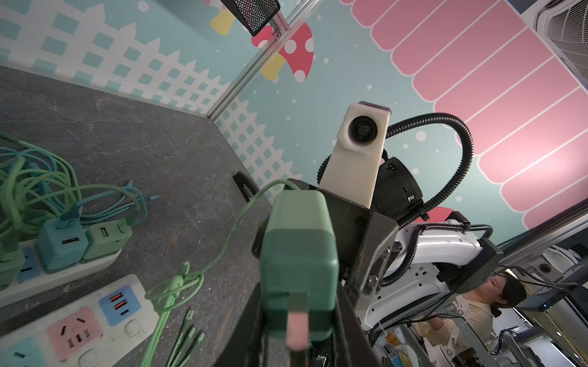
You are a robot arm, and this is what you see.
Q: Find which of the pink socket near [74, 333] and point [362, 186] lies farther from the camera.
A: The pink socket near [74, 333]
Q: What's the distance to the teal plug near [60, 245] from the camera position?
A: About 8 inches
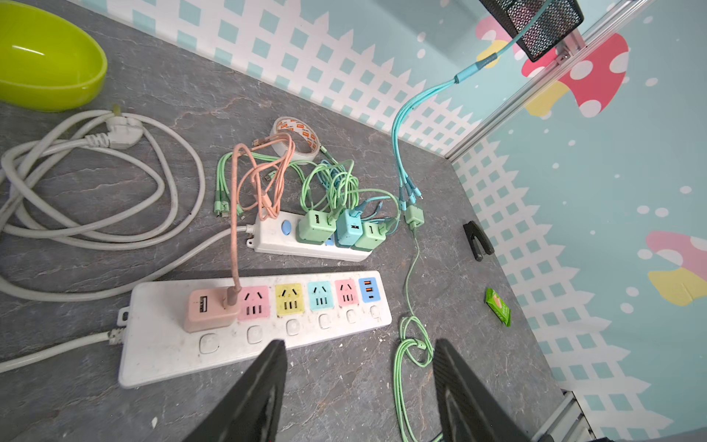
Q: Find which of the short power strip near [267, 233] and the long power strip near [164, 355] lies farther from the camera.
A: The short power strip
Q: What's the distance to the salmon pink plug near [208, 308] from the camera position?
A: About 8 inches
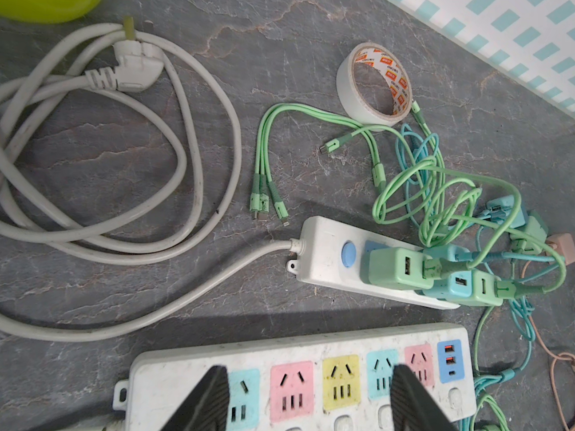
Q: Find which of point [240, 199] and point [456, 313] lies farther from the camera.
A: Point [456, 313]
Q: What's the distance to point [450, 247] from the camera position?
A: About 10 inches
